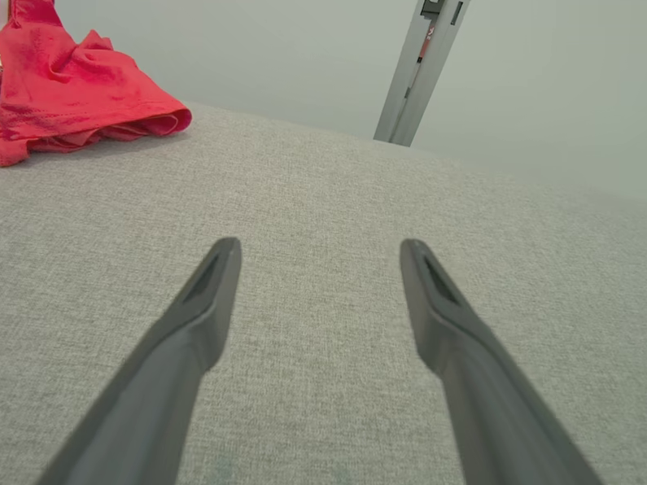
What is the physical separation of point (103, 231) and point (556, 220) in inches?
14.75

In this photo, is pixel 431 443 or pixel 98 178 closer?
pixel 431 443

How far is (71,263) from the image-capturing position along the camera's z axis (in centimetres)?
20.5

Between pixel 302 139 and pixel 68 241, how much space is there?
0.785 feet

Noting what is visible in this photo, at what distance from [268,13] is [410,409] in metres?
0.618

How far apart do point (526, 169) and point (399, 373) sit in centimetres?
74.3

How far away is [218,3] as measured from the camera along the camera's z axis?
59.2 centimetres

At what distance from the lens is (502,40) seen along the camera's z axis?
0.653m

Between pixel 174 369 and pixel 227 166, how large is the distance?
0.850 feet

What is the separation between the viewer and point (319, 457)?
168mm

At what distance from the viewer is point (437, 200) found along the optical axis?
34.7 cm

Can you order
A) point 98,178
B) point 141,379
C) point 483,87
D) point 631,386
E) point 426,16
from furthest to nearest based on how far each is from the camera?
1. point 483,87
2. point 426,16
3. point 98,178
4. point 631,386
5. point 141,379

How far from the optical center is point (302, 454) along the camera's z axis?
0.167 meters

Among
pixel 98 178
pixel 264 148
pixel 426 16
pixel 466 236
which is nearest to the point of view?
pixel 98 178

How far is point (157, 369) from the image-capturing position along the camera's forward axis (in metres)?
0.068

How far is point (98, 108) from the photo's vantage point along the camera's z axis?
277 mm

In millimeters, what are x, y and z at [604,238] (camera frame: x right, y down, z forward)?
(257, -4, 367)

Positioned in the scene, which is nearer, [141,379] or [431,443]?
[141,379]

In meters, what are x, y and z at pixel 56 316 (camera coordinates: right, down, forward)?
(-0.127, 0.035, 0.182)

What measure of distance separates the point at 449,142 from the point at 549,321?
0.572m

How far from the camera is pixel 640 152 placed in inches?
31.56

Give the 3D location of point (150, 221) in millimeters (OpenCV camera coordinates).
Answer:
(-107, -13, 242)

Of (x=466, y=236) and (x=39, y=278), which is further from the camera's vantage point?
(x=466, y=236)
